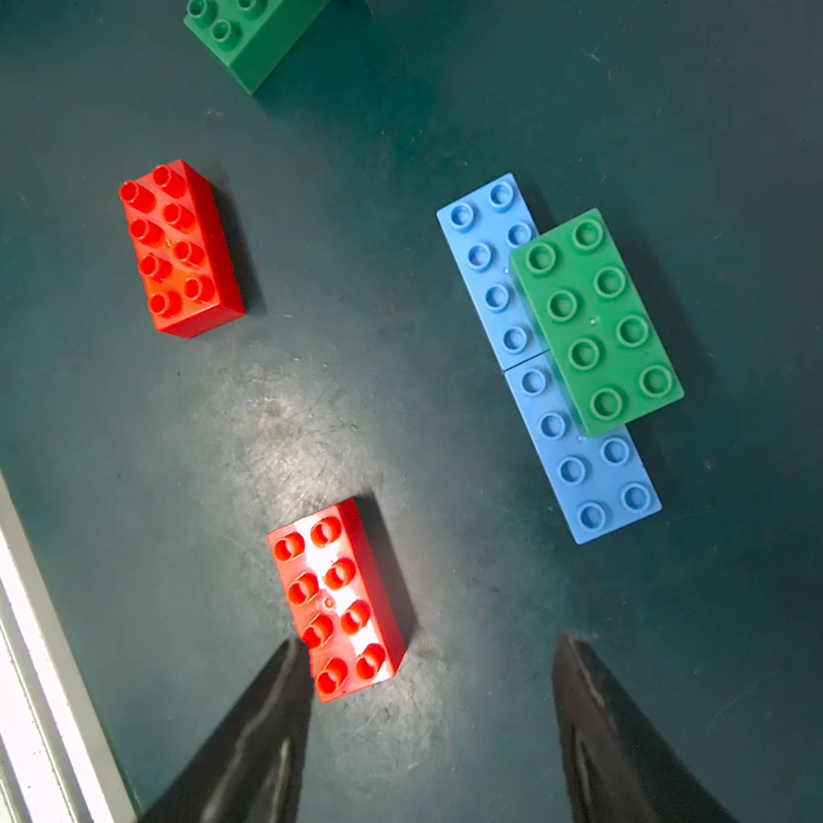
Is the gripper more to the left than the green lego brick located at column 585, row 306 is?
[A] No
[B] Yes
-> [B]
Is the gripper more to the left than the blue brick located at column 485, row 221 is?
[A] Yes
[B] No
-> [A]
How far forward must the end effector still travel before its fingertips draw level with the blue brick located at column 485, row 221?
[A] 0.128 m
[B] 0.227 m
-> [A]
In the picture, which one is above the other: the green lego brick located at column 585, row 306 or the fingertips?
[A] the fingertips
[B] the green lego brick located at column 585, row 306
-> [B]
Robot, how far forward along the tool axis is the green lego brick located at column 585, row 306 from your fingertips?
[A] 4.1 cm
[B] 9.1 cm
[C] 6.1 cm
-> [B]
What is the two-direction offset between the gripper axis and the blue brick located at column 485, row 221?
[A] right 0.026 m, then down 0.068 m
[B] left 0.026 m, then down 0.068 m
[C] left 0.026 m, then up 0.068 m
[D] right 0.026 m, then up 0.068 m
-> [D]
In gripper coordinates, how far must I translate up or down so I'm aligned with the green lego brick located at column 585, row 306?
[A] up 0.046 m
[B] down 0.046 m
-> [A]
